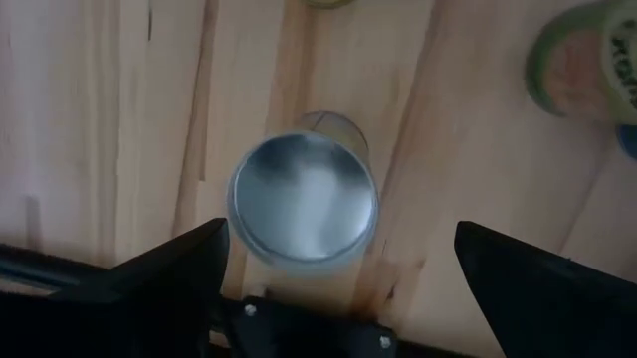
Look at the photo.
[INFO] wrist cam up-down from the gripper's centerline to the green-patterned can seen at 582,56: 2.4 inches up.
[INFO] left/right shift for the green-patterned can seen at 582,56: 4.6 inches right.
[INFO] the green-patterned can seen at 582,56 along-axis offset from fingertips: 2.8 inches.
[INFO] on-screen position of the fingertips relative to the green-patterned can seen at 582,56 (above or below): Below.
